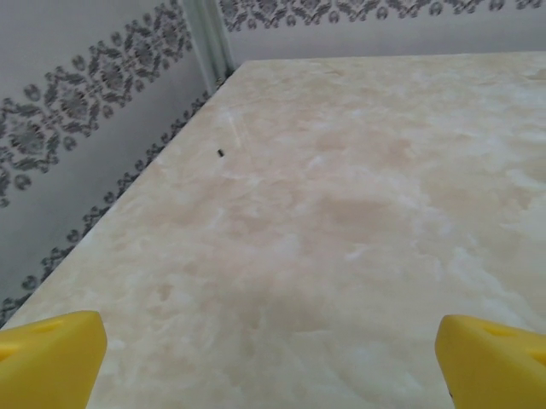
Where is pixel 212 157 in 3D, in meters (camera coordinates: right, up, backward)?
(-0.057, 0.051, -0.343)

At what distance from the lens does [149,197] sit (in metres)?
0.319

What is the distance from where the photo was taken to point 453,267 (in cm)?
20.7

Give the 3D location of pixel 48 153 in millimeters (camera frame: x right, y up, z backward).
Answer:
(-209, 51, -317)

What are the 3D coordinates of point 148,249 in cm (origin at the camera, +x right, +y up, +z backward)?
(-9.6, -3.4, -27.3)

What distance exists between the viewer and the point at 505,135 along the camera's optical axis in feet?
0.910

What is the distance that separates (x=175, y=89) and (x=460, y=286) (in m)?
0.414

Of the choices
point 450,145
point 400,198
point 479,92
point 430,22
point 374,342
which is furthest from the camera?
point 430,22

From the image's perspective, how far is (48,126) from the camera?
0.313 meters

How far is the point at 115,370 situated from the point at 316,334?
126 millimetres

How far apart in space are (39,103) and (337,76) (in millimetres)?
316

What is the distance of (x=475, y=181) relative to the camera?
25.0cm

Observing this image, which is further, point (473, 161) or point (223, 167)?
point (223, 167)

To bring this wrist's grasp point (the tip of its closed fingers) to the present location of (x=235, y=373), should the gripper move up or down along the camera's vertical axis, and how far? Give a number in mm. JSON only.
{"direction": "down", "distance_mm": 60}

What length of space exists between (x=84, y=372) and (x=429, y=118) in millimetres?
327

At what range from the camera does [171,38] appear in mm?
438

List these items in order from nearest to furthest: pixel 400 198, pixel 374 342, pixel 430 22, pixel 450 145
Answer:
pixel 374 342
pixel 400 198
pixel 450 145
pixel 430 22

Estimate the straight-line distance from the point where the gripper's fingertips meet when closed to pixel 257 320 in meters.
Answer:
0.122

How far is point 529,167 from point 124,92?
40.0 centimetres

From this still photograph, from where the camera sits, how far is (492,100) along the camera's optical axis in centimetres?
31.1

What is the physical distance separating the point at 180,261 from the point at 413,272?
0.541 ft

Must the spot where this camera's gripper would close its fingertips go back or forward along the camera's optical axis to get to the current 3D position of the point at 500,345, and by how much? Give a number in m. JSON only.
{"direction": "back", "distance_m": 0.023}

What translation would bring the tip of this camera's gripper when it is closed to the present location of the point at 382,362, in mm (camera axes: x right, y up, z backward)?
(61, -49, -84)

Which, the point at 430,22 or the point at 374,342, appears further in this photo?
the point at 430,22

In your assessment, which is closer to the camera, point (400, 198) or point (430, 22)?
point (400, 198)

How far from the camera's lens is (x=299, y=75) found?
424mm

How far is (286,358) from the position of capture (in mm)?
190
